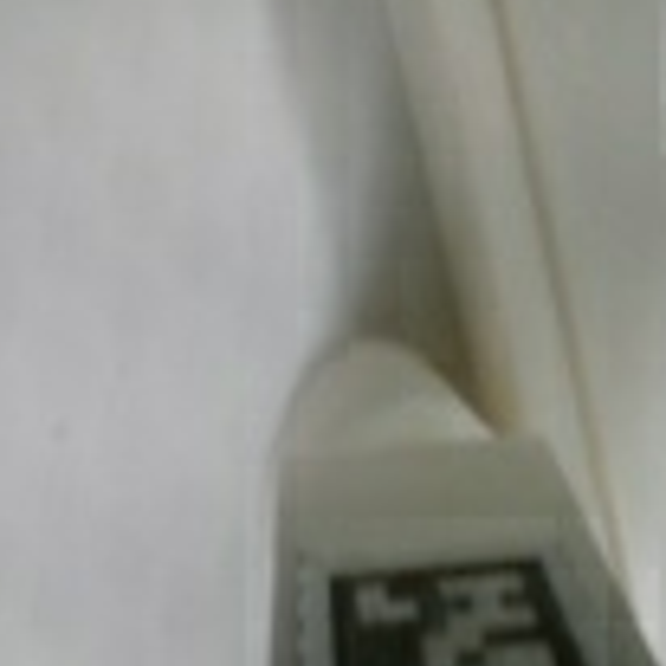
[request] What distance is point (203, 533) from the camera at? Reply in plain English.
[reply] Its depth is about 14.6 centimeters.
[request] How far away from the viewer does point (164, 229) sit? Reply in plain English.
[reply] Approximately 14.2 centimeters.
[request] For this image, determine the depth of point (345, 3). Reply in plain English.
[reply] Roughly 14.4 centimeters from the viewpoint.
